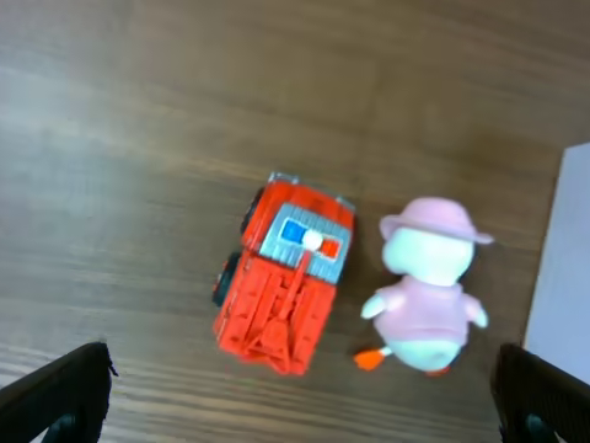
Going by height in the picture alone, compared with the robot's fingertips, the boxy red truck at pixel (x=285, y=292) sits higher.
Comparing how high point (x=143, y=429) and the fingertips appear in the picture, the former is lower.
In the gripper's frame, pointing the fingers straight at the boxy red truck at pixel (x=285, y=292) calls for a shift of 0.8 cm to the left and 4.0 cm down.
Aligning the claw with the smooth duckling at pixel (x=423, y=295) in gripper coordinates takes 6.9 cm to the right and 6.7 cm down.
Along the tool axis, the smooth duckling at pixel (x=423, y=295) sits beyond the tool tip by 11.7 cm.
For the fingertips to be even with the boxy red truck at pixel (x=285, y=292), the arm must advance 8.3 cm.
